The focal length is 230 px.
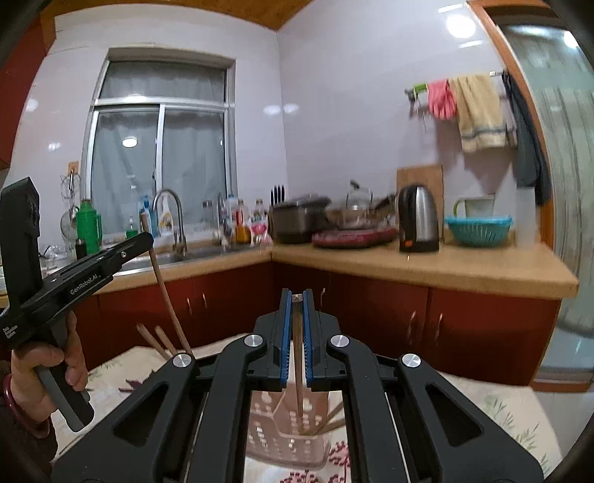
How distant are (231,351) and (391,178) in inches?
48.09

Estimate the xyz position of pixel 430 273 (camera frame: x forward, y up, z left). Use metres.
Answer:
(0.488, -0.083, -0.324)

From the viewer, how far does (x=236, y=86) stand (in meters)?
1.468

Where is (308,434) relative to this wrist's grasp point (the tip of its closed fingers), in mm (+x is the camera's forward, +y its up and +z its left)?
(59, -184, -11)

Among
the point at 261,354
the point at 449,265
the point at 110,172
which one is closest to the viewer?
the point at 261,354

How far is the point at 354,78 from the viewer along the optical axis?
1.154 m

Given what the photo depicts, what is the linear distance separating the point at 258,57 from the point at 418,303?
2.183 metres

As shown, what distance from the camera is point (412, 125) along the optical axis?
962mm

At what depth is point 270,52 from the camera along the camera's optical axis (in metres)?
1.626

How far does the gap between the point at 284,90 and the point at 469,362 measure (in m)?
2.135

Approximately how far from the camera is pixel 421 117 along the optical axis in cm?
91.1

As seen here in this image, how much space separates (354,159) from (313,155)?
0.357m

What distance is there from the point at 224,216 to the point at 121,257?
4.214ft

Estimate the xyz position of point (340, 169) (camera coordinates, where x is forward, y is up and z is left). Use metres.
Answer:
(1.380, 0.441, -0.266)

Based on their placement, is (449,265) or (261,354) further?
(449,265)

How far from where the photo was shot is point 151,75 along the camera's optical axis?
3.949 ft

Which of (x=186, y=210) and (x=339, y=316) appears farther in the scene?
(x=186, y=210)

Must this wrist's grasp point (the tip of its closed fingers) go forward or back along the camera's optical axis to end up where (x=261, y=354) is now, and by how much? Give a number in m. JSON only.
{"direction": "back", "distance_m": 0.054}

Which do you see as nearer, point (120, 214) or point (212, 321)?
point (212, 321)

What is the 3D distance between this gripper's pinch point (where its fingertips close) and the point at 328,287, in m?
0.682

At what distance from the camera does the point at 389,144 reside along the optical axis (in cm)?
108.8

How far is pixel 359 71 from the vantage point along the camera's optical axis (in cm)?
111.0

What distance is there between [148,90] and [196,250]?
1.376 metres

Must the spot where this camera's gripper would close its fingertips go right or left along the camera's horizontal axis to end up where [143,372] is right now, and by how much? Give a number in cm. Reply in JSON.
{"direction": "left", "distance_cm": 39.0}

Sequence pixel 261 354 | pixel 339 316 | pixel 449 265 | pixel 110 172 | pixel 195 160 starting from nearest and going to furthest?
pixel 261 354 → pixel 449 265 → pixel 339 316 → pixel 110 172 → pixel 195 160

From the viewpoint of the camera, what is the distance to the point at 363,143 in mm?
1218

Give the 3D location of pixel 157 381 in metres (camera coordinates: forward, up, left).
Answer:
(0.052, -0.045, 0.045)
